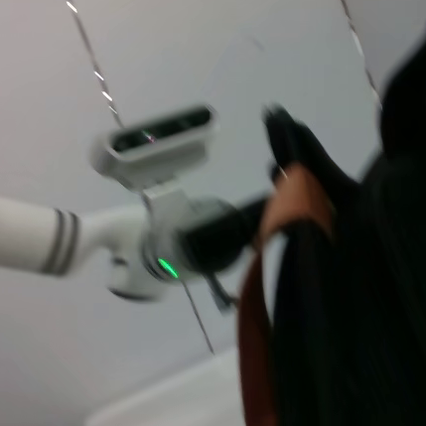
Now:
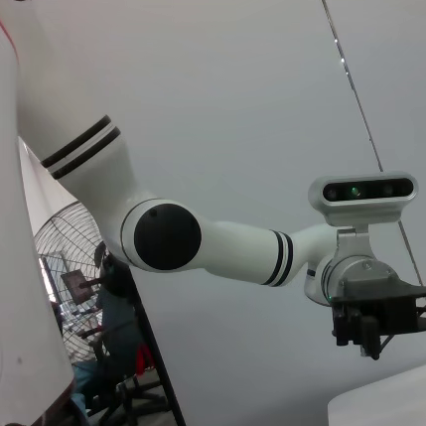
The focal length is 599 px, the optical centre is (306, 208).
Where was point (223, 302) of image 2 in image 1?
out of view
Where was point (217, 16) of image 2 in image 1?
out of view
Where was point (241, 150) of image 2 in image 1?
out of view
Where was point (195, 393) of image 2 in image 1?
out of view
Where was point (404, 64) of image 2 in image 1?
[142, 47]
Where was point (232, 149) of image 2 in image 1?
out of view
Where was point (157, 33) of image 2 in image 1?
out of view
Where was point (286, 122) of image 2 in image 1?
[11, 104]
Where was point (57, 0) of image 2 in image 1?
out of view
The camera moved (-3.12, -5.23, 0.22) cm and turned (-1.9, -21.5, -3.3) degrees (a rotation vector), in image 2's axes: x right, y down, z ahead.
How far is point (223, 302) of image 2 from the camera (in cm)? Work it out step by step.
In image 1: out of view, so can't triangulate
Depth by eye ≈ 91.7 cm
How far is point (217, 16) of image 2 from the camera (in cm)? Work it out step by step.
In image 1: out of view, so can't triangulate
Depth by eye ≈ 86.7 cm
